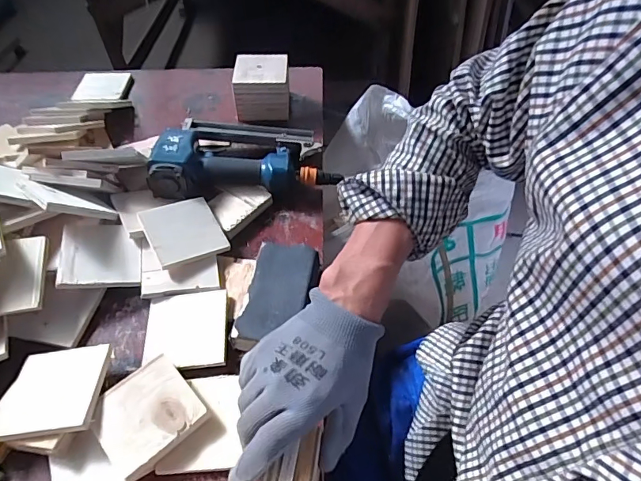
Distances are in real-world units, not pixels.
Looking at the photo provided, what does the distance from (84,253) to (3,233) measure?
0.089 m

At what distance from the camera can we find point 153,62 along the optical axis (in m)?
2.397

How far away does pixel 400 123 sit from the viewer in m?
0.814

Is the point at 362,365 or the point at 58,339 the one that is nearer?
the point at 362,365

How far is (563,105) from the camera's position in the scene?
26.5cm

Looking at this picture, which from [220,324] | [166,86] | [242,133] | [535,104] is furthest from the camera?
[166,86]

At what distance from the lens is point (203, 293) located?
52.8cm

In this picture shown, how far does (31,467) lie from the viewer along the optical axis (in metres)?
0.427

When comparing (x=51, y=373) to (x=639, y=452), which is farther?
(x=51, y=373)

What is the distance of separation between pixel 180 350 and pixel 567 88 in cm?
43.3

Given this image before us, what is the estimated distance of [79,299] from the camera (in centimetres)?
52.8

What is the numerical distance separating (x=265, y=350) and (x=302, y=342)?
34 mm

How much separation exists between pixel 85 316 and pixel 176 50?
7.507ft

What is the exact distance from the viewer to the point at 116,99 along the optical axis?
2.601ft

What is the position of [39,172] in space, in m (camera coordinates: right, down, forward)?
(-0.358, -0.087, 0.568)

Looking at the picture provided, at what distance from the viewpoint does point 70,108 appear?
2.323 feet

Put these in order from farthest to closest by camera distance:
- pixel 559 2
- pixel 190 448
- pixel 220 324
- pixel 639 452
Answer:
pixel 220 324, pixel 190 448, pixel 559 2, pixel 639 452

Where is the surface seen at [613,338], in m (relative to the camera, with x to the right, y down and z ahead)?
(0.152, 0.051, 0.231)

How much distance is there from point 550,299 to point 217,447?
0.332 meters

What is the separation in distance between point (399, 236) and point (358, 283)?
55mm

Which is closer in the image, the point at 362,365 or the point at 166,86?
the point at 362,365

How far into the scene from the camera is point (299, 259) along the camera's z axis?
541mm

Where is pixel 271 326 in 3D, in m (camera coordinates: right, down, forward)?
(-0.054, 0.093, 0.483)
